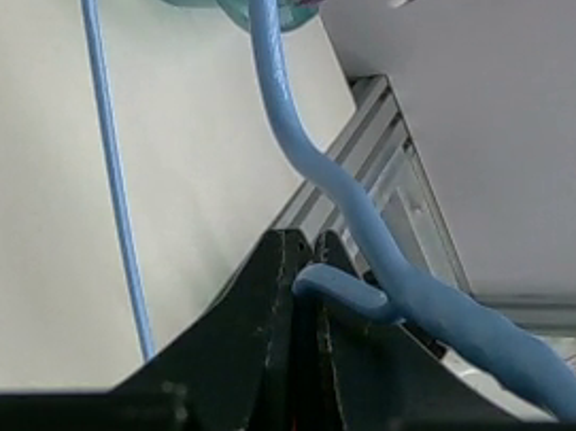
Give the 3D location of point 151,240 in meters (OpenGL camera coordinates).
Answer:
(-0.086, -0.015, -0.528)

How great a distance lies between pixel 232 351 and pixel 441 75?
69.0 centimetres

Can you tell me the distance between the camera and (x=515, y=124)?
2.465 ft

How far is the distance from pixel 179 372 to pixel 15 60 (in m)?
0.397

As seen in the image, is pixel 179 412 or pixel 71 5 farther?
pixel 71 5

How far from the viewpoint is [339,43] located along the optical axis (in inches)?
30.63

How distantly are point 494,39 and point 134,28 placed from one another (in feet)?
1.091

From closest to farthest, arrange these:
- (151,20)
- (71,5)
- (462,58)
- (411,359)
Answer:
(411,359) < (71,5) < (151,20) < (462,58)

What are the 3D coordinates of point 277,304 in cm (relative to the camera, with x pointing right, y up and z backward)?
(-0.1, -1.1, -10.9)

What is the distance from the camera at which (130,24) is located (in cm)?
51.6

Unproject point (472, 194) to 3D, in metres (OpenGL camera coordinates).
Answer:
(0.185, 0.022, -0.831)

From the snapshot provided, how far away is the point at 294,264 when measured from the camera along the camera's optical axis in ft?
0.422

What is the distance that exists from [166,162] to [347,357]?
1.514ft

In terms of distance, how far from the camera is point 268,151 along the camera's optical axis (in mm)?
634

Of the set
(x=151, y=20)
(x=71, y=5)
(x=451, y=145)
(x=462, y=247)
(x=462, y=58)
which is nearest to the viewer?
(x=71, y=5)

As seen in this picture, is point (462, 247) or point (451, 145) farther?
point (462, 247)

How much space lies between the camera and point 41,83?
45.9cm

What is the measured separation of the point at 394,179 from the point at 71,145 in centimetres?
38.4

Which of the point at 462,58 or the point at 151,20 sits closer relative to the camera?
the point at 151,20

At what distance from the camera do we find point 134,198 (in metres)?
0.516

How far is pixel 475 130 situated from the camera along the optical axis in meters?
0.777

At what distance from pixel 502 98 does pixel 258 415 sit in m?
0.708

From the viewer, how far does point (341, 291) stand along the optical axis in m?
0.113
